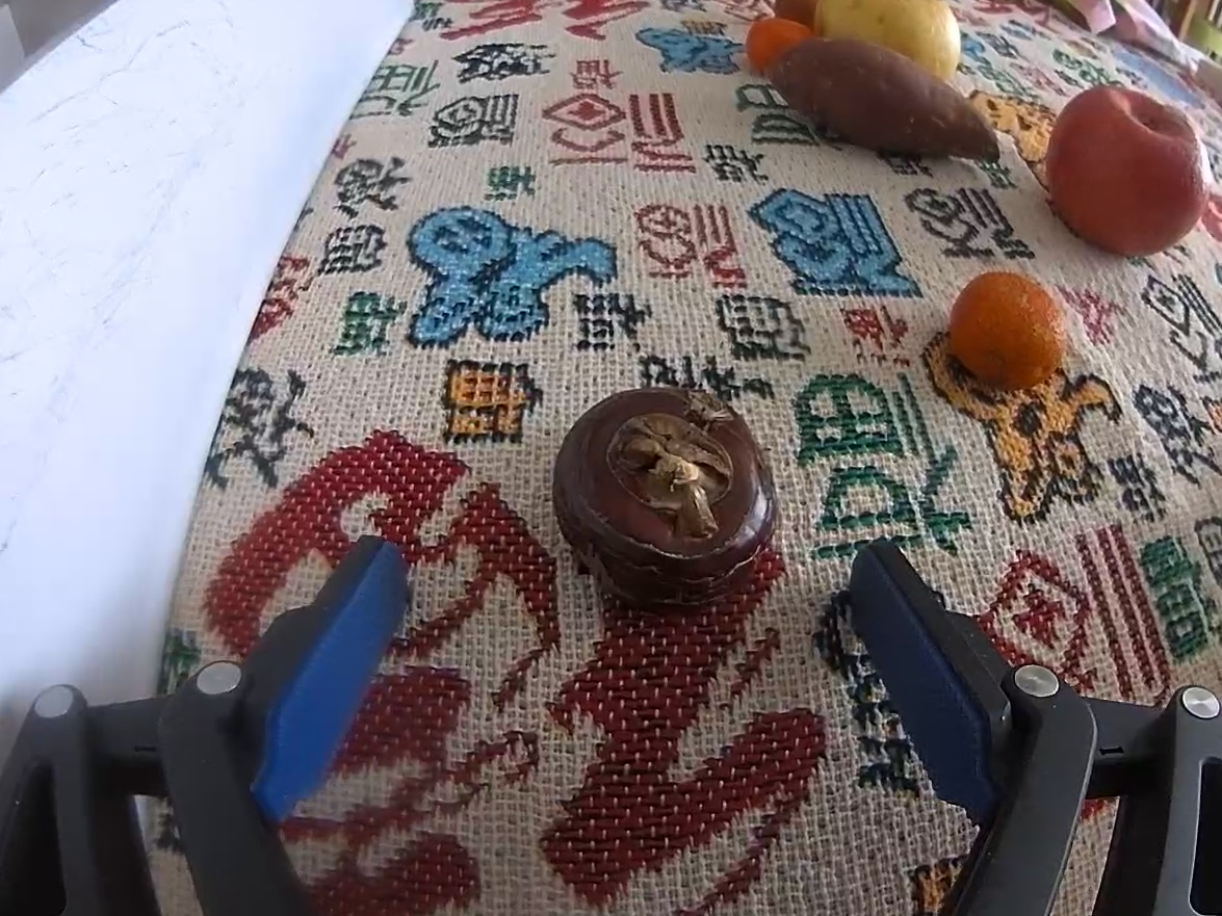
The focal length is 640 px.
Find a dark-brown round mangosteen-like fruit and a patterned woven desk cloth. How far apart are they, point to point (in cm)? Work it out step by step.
Dark-brown round mangosteen-like fruit: pixel (664, 499), depth ≈ 10.5 cm
Patterned woven desk cloth: pixel (582, 813), depth ≈ 9.0 cm
Difference in the image plane ≈ 5.5 cm
Depth difference = 10.5 − 9.0 = 1.5 cm
Straight-line distance = √(difference in the image plane² + depth difference²) = √(5.5² + 1.5²) = 5.7 cm
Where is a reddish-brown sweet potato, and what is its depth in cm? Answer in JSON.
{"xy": [872, 95], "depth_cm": 20.2}
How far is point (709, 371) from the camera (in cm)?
15.2
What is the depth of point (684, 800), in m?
0.092
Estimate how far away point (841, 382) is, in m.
0.150
